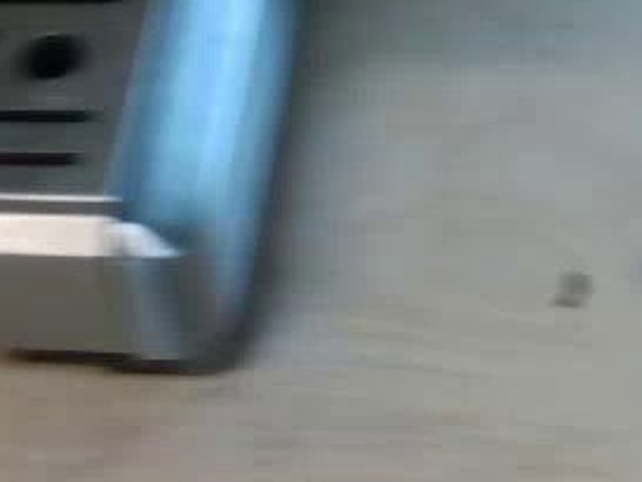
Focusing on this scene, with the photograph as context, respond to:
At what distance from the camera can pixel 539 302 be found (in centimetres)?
42.0

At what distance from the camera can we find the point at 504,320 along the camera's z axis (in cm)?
41.8

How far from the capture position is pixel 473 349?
41.4 cm

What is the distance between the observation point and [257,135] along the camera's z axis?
1.396 ft

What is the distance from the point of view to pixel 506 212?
0.443 meters

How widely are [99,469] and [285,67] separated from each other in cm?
14.1

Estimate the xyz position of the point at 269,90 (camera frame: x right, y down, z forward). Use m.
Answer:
(-0.015, -0.045, 0.436)

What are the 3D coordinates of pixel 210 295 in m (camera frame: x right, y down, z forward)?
(-0.031, 0.015, 0.405)

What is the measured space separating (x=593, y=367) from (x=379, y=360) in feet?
0.203

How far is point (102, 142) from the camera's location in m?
0.405

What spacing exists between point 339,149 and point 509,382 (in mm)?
106

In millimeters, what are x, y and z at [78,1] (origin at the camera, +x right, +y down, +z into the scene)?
(-72, -72, 446)

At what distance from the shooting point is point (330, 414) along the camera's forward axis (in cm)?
40.7

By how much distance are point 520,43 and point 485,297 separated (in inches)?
4.16

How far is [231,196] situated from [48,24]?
0.082 metres

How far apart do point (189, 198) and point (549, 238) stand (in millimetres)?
112

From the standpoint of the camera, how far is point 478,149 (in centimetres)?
46.0

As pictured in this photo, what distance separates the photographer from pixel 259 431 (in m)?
0.408
